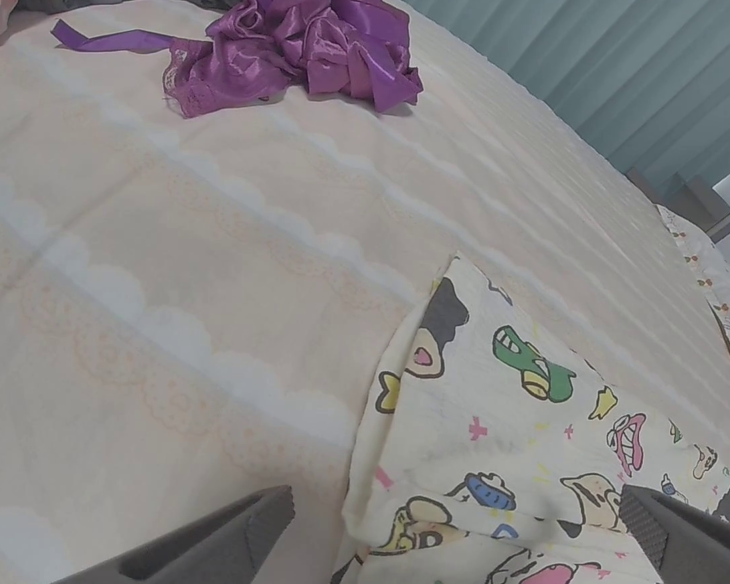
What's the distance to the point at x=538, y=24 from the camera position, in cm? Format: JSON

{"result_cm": 99.5}

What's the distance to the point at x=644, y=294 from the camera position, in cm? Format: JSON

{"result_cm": 35.1}

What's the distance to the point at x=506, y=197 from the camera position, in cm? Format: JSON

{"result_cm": 29.9}

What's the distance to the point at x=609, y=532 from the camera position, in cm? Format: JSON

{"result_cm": 10.1}

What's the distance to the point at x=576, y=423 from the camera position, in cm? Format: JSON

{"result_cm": 14.2}

